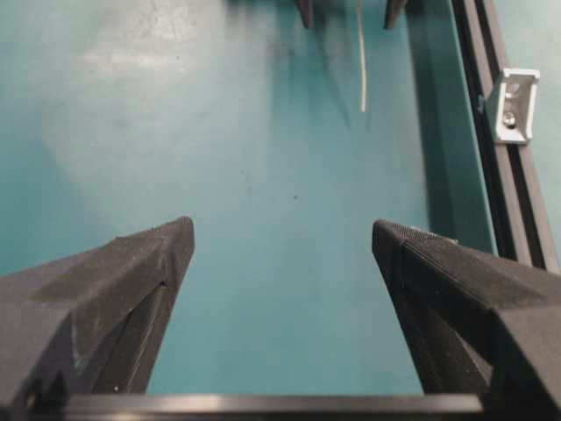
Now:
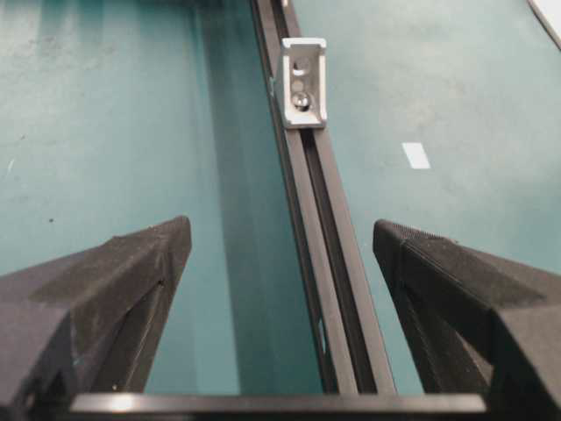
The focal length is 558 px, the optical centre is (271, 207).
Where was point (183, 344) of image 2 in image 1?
hidden
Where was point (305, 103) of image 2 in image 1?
[512, 121]
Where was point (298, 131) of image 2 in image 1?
[505, 145]
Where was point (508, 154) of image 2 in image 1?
out of view
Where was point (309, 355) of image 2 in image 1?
hidden
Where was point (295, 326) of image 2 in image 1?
hidden
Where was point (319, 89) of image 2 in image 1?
[527, 112]
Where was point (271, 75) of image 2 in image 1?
[481, 93]
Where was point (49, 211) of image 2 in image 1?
[293, 191]
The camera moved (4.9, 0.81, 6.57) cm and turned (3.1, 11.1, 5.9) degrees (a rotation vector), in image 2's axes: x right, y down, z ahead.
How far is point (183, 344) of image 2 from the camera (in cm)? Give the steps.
In image 1: hidden, so can't triangulate
Depth by eye ≈ 21.5 cm
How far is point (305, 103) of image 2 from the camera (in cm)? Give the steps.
In image 1: (512, 121)
Lens distortion: small
With the camera's turn undone = (512, 121) rotated by (-3.1, -11.1, -5.9) degrees = (383, 139)
Shift in x = 383 - 305 = 78 px
Pixels from centre = 383 - 271 = 112 px
Depth = (focal length · move right - pixels from centre · move ahead) / shift = (558 · 4.9 - 112 · 6.57) / 78 = (2734.2 - 735.84) / 78 = 1998.36 / 78 = 25.6 cm
